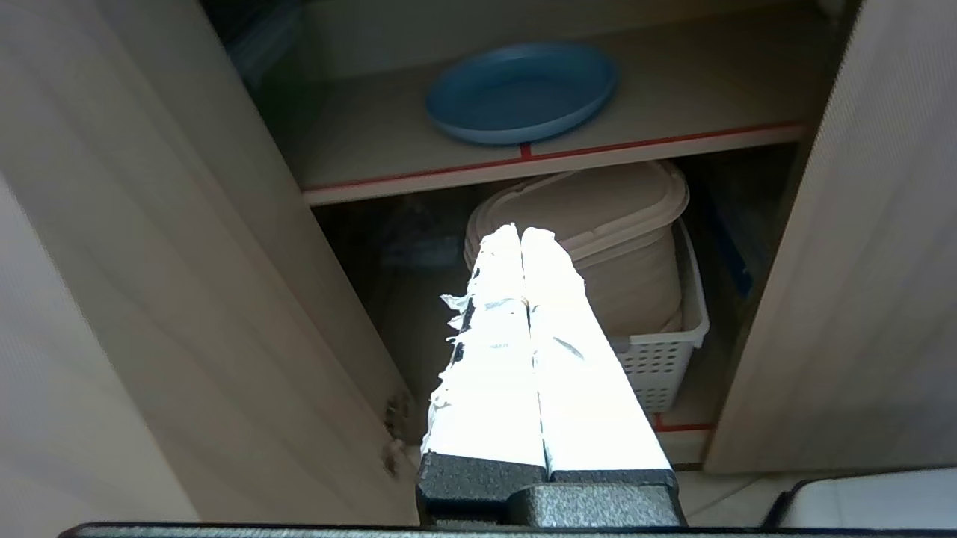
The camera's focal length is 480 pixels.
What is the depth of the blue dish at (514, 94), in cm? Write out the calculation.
Real size: about 19.3 cm
Endpoints: (426, 108), (617, 79)
Apparent size = sqrt((617 - 426)^2 + (108 - 79)^2) = 193 px
Distance from the camera = focal length * real size / apparent size = 480 * 19.3 / 193 = 48.0 cm
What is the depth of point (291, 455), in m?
0.41
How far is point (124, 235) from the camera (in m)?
0.27
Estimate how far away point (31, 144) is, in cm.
22.6
